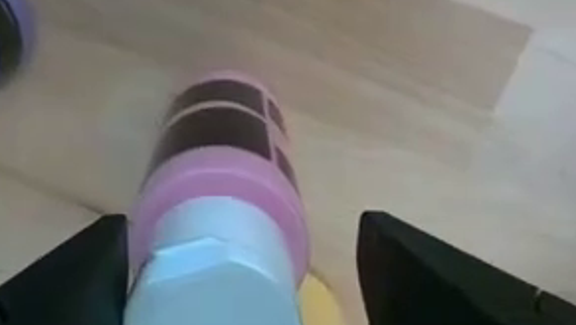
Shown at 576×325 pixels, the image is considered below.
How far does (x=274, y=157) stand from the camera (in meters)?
0.12

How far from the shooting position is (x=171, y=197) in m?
0.10

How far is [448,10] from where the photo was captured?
18.0 centimetres

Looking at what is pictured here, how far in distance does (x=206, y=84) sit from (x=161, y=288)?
90 mm

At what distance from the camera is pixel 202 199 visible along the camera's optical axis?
0.337ft

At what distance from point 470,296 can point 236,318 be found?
31 millimetres

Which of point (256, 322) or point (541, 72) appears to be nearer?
point (256, 322)

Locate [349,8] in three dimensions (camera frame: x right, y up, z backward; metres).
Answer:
(0.016, 0.042, -0.177)

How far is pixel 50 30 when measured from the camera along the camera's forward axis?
17.3 cm

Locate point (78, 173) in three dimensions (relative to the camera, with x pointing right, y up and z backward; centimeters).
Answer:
(-6.4, -0.3, -18.9)

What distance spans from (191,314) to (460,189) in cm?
12.8

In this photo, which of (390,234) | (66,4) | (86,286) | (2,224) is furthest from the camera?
(2,224)

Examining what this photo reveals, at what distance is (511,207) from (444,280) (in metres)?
0.13

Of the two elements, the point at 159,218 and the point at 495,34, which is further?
the point at 495,34

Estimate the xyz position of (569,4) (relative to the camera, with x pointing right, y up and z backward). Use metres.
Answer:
(0.074, 0.042, -0.182)

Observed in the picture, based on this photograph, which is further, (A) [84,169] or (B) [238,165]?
(A) [84,169]

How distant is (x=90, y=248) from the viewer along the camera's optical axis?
85 millimetres

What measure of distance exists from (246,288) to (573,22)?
137 millimetres

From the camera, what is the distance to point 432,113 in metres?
0.19

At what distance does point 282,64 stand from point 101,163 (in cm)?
6.1

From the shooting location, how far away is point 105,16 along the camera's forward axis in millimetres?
172

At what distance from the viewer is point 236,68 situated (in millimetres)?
181

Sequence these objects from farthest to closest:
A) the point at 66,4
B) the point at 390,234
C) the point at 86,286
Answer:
the point at 66,4 → the point at 390,234 → the point at 86,286
